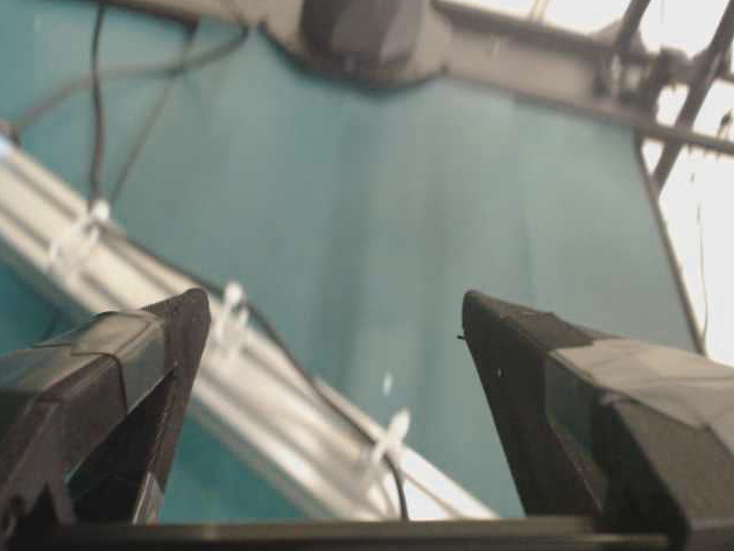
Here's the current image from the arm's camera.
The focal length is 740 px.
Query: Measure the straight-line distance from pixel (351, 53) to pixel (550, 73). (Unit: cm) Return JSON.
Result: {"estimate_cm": 24.6}
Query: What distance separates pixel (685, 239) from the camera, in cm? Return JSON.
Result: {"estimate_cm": 68.5}
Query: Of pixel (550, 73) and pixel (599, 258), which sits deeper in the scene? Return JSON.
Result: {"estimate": "pixel (550, 73)"}
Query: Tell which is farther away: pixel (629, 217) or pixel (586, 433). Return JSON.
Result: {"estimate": "pixel (629, 217)"}
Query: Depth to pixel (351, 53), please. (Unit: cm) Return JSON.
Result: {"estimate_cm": 74.0}
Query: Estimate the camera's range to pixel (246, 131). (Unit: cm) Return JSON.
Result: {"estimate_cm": 64.9}
